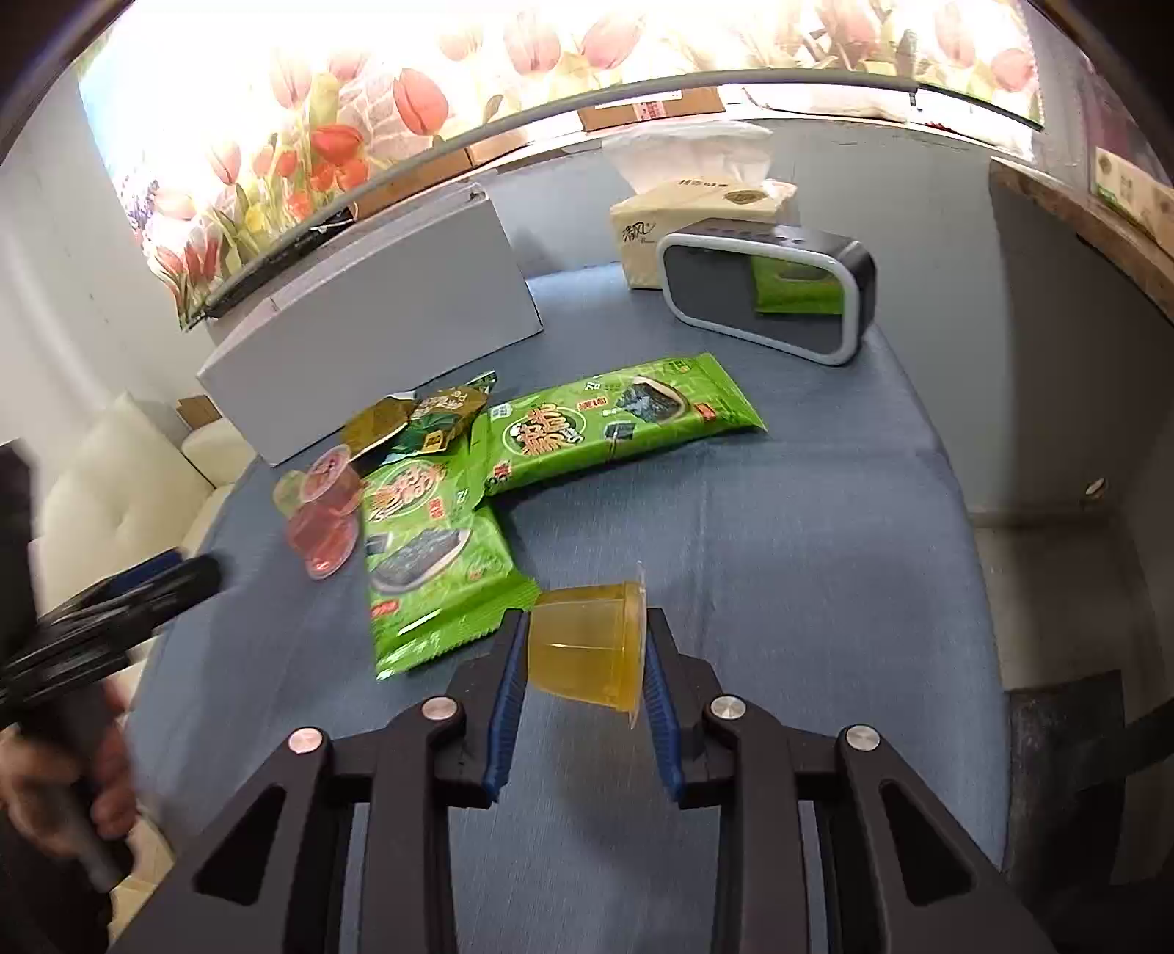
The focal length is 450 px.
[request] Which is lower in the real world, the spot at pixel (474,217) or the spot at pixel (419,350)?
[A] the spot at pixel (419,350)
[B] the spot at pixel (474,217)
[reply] [A]
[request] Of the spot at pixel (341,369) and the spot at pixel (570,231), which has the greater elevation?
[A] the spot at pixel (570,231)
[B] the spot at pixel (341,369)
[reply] [B]
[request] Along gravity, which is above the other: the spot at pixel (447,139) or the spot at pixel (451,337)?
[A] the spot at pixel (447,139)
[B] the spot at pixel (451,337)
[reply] [A]
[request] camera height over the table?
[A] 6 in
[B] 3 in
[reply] [A]
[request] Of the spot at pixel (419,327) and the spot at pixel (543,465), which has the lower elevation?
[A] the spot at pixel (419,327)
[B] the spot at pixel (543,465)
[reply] [B]
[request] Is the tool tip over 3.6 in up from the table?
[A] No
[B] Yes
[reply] [A]
